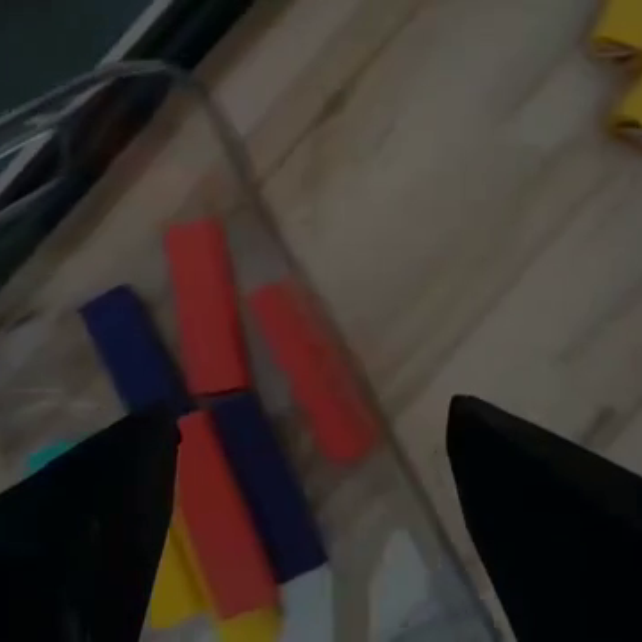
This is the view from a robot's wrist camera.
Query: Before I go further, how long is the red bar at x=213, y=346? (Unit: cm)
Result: ~7.5 cm.
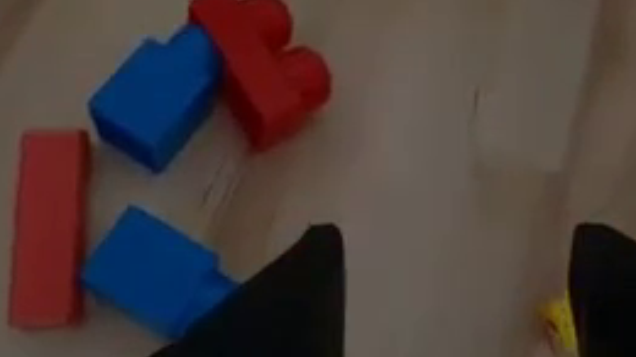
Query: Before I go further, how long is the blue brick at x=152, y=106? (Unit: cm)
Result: ~5.6 cm.
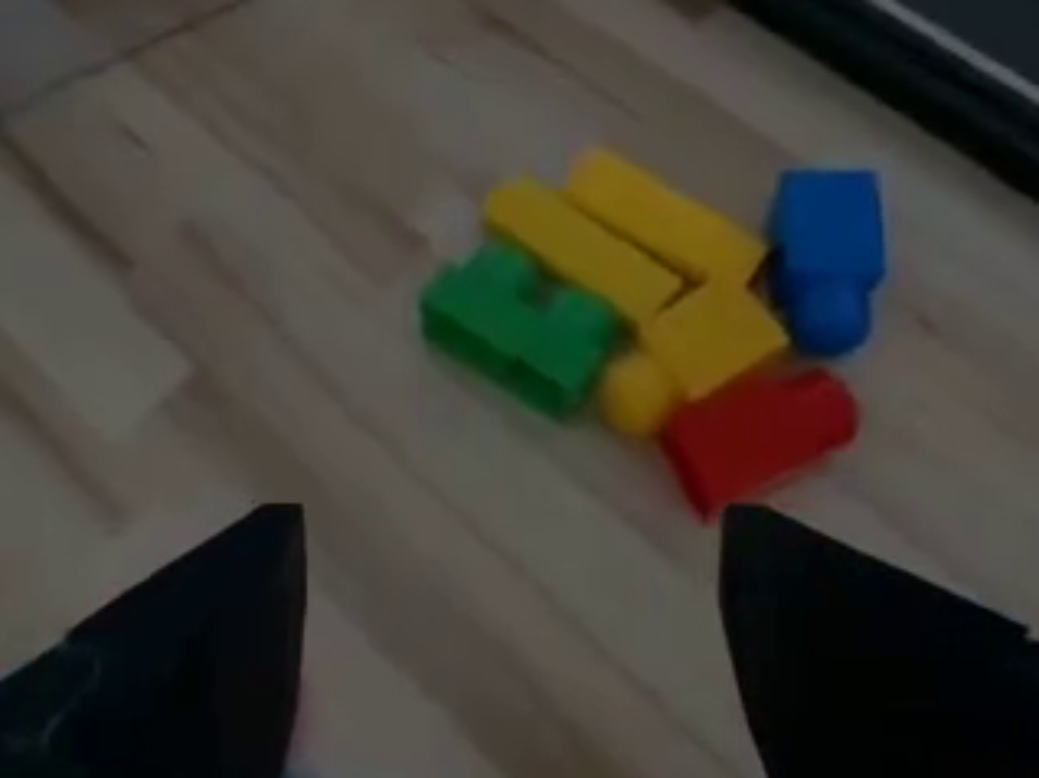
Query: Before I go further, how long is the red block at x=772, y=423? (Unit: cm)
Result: ~6.0 cm.
